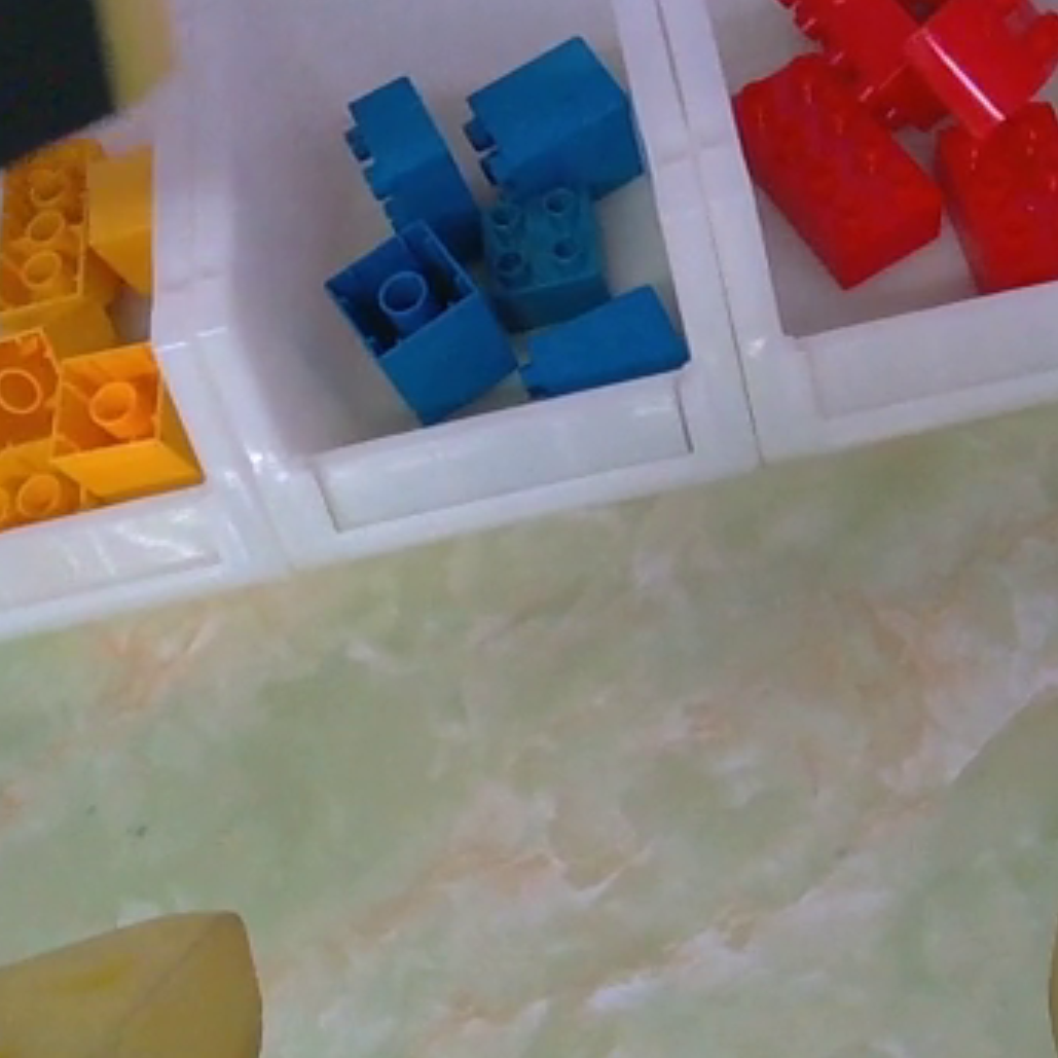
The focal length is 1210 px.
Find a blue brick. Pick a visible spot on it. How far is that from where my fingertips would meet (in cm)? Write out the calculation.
Where the fingertips would meet: pixel (651, 956), depth ≈ 9.3 cm
Blue brick: pixel (405, 158), depth ≈ 32.2 cm
Forward = object depth - fingertip depth = 32.2 - 9.3 = 22.9 cm
Right of the fingertips ≈ -6.2 cm
Down from the fingertips ≈ -12.4 cm
Total distance = √(forward² + right² + down²) = √(22.9² + (-6.2)² + (-12.4)²) = 26.8 cm
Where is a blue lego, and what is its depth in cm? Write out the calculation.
Position in the image: (424, 322)
Edges: (376, 250), (478, 397)
Size in the image = √((478 - 376)² + (397 - 250)²) = 179 px
Actual size ≈ 4.8 cm
Depth = focal length × actual size / size in the image = 1210 × 4.8 / 179 = 32.4 cm
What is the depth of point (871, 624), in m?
0.30
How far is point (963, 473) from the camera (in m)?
0.31
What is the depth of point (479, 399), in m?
0.34
